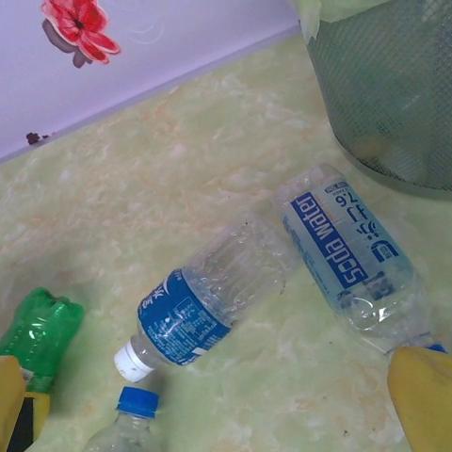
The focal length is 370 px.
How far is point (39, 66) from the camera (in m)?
0.509
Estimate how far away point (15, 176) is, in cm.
57.4
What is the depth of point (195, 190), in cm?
39.3
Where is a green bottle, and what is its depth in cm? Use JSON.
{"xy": [47, 320], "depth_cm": 33.8}
